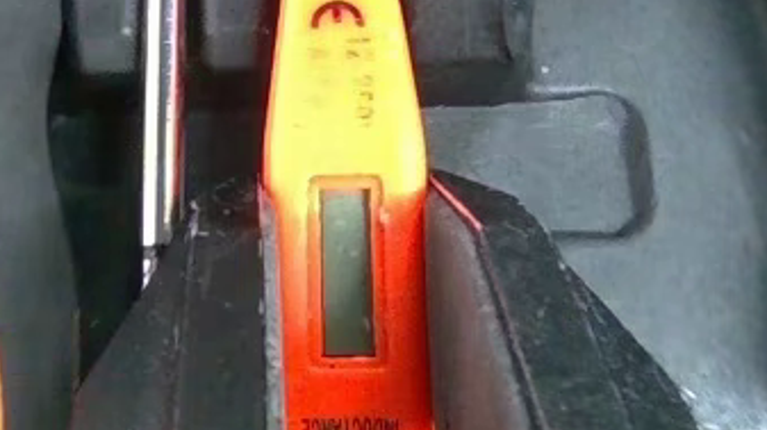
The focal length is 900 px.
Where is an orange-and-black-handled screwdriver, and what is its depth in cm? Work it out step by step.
Location: (344, 176)
Edges: (265, 148), (424, 142)
Apparent span = sqrt((424 - 265)**2 + (148 - 142)**2) = 159 px
Actual span ~ 1.7 cm
Distance from the camera = focal length * actual span / apparent span = 900 * 1.7 / 159 = 9.6 cm
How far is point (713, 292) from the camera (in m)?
0.113
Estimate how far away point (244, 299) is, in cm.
7.4
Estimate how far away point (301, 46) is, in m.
0.098
